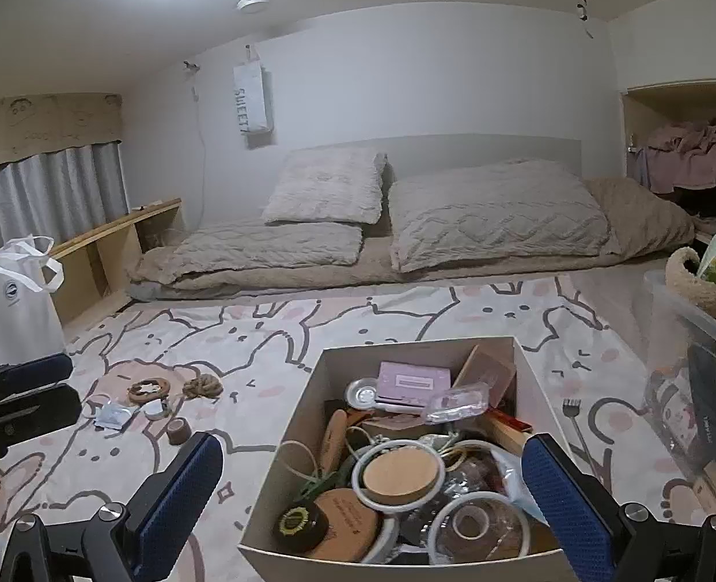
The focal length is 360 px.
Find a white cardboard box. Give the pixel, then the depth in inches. (411, 577), 7in
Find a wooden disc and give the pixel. (149, 390)
